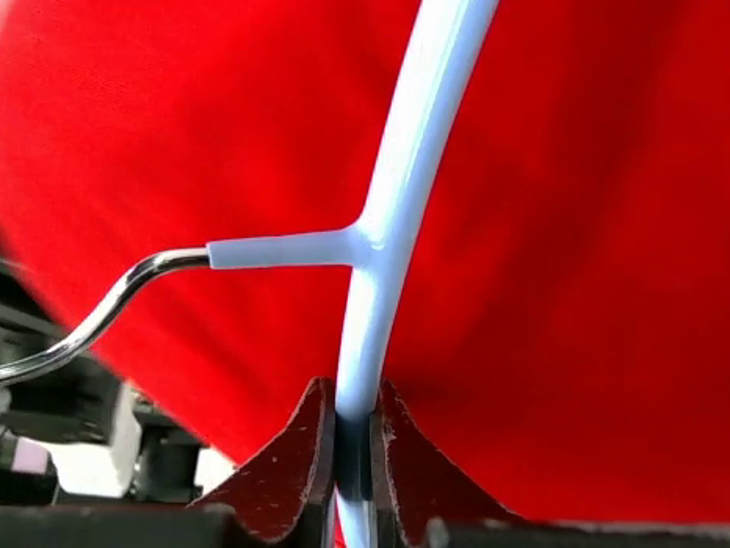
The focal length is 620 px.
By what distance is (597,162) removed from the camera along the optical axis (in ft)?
0.434

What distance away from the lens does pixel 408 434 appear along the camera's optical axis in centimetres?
10.4

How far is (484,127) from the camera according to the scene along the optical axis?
0.429ft

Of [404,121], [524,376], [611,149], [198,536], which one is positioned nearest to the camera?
[198,536]

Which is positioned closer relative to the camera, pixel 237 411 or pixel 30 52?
pixel 30 52

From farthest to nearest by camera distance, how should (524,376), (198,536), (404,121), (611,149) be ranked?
(524,376)
(611,149)
(404,121)
(198,536)

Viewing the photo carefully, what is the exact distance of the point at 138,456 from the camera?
0.561m

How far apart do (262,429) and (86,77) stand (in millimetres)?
99

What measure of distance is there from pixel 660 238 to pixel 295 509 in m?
0.104

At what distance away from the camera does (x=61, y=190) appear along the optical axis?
16.3cm

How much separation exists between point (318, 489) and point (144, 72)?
10.6 cm

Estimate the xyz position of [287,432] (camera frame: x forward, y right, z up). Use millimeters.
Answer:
(104, -13, -27)

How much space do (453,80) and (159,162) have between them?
8.7cm

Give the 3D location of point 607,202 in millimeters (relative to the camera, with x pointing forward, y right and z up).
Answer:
(135, 53, 16)

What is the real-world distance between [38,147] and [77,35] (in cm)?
3.3

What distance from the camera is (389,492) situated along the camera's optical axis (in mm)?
80

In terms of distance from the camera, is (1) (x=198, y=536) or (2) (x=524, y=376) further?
(2) (x=524, y=376)

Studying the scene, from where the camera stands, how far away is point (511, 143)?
0.131 m

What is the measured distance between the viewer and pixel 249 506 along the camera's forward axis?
7.4 cm

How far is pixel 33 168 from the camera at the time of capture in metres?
0.162

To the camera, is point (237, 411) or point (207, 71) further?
point (237, 411)

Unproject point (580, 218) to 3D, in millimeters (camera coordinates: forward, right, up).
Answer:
(136, 48, 12)

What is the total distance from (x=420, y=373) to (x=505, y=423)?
0.028 metres
